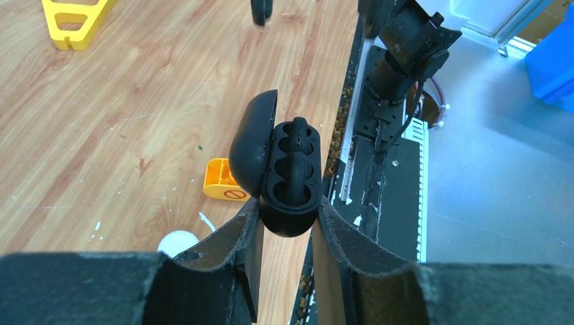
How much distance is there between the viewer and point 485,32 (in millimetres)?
627

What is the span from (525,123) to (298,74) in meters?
0.42

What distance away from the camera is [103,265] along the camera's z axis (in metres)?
0.03

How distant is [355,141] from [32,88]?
15.89 inches

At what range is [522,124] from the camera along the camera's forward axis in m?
0.52

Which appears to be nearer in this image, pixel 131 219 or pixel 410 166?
pixel 131 219

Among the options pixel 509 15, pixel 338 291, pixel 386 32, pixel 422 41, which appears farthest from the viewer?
pixel 509 15

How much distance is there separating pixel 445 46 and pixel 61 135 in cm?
45.5

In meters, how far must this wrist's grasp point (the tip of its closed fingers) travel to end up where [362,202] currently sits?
0.24

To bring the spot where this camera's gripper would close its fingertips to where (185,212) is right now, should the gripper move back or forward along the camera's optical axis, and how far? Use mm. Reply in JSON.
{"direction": "forward", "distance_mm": 163}

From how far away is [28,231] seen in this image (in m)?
0.27

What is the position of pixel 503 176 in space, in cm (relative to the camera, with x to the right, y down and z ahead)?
(32.5, 1.7, 44.5)

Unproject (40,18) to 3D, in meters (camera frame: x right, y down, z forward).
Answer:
(-0.335, -0.196, 0.386)

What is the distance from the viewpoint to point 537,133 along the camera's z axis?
1.681 feet

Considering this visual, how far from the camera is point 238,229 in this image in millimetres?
96

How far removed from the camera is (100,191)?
0.30 m

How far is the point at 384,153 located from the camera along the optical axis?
408mm

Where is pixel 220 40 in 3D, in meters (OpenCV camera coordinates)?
(-0.109, -0.189, 0.443)

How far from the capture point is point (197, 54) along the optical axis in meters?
0.42

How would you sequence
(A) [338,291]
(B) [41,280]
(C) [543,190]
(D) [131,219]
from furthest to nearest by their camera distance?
(C) [543,190]
(D) [131,219]
(A) [338,291]
(B) [41,280]

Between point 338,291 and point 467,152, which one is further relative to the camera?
point 467,152

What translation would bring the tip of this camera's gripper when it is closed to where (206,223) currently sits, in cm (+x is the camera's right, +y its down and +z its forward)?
(-9.1, 4.5, 16.3)

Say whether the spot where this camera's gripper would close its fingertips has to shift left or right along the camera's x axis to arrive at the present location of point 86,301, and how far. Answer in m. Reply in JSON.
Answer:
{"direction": "left", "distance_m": 0.021}

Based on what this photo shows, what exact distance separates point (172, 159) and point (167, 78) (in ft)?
0.41

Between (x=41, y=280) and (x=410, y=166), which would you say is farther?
(x=410, y=166)

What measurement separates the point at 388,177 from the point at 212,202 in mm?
229

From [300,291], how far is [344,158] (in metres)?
0.18
